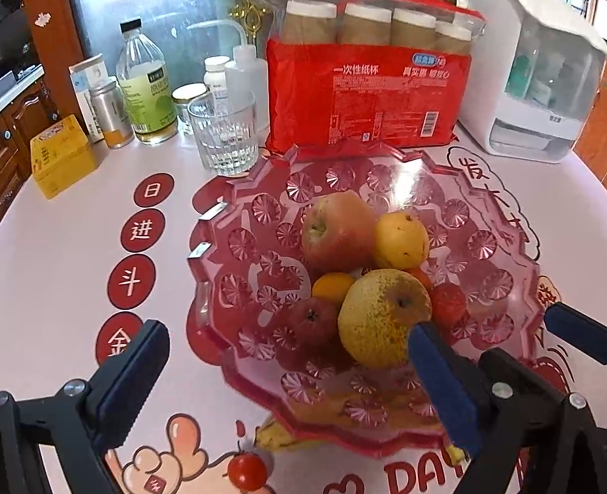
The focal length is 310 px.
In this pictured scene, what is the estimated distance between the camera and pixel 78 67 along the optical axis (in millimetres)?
342

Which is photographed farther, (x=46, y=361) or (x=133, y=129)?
(x=133, y=129)

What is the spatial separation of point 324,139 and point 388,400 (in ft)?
0.981

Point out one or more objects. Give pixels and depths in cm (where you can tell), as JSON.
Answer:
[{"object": "yellow fruit", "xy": [402, 238], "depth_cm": 24.3}, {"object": "drinking glass", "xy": [222, 138]}, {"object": "cherry tomato", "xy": [246, 471], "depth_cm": 15.7}, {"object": "white appliance", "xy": [532, 75]}, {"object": "yellow box", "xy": [59, 153], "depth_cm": 33.3}, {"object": "yellow pear", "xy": [379, 318], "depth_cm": 18.4}]

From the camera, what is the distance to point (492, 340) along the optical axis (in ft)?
0.635

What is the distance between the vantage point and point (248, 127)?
33.0 centimetres

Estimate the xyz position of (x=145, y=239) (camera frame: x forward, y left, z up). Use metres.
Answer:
(0.299, 0.169, 0.007)

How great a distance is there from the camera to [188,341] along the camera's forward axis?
23.5 centimetres

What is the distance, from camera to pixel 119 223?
313 mm

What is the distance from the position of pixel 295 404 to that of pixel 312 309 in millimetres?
75

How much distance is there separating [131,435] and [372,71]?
0.425m

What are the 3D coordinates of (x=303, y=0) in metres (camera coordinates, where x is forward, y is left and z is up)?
(0.246, -0.005, 0.256)

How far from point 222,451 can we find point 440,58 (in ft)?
1.506

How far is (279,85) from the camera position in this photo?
30.8 cm

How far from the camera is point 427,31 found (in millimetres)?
283

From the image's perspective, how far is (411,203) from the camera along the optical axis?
29.6cm

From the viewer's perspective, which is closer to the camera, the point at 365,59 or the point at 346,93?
the point at 365,59

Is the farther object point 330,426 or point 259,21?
point 259,21
